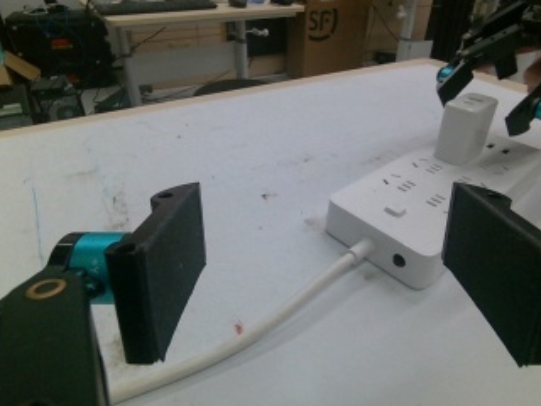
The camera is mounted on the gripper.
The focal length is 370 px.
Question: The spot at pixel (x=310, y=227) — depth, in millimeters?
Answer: 287 millimeters

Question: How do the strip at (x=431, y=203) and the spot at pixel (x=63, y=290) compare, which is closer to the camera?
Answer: the spot at pixel (x=63, y=290)

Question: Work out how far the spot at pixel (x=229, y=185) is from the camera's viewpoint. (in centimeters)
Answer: 33.7 centimeters

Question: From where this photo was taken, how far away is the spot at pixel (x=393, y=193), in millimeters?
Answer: 270 millimeters

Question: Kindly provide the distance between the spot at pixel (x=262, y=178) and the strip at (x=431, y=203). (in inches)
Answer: 6.1 inches

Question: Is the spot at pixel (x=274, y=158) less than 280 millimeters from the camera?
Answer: no

